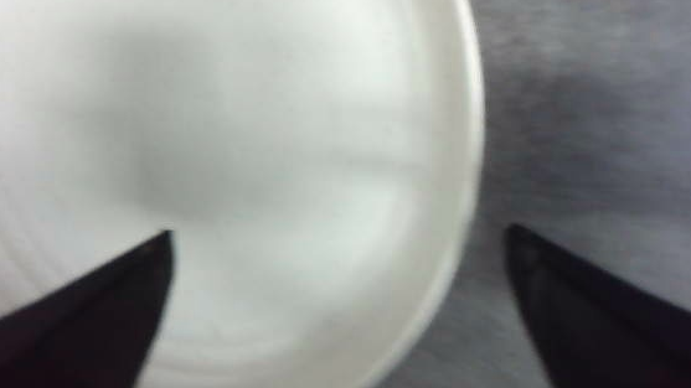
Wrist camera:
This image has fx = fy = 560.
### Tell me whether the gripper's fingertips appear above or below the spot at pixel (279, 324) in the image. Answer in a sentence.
The gripper's fingertips appear above the spot at pixel (279, 324) in the image.

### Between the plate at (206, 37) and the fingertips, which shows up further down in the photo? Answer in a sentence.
The fingertips are further down in the photo.

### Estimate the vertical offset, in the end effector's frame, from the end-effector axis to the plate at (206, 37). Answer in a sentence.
The vertical component of the plate at (206, 37)'s offset from the gripper axis, in the wrist image, is 3.9 cm up.

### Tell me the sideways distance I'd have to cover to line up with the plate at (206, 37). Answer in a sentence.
The off-center distance of the plate at (206, 37) from the gripper centerline is 4.0 cm to the left.

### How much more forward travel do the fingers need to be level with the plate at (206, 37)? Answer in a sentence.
Counting only the direction the gripper points, the plate at (206, 37) is ahead of the jaw tips by 5.3 cm.

